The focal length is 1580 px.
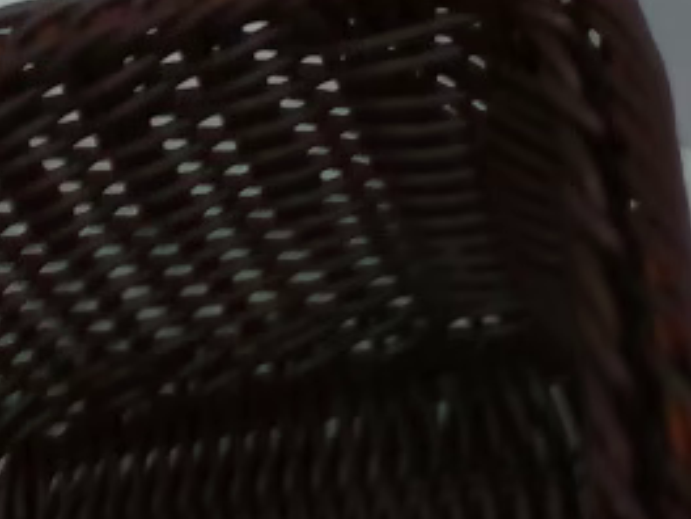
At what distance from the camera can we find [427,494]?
0.339 meters

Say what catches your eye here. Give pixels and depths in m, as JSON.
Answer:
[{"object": "basket", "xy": [263, 467], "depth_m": 0.353}]

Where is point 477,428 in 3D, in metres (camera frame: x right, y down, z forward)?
(0.028, 0.036, 0.344)

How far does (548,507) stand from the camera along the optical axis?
33.0cm

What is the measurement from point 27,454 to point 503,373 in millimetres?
115

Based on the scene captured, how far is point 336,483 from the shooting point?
13.62 inches

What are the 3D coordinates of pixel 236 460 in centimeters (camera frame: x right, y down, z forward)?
(-2.4, 4.5, 35.6)

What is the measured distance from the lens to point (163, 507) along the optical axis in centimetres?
35.5

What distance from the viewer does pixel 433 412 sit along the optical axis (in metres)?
0.349

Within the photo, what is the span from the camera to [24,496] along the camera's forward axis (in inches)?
14.47

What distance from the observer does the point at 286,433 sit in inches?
14.01

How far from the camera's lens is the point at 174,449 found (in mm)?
362
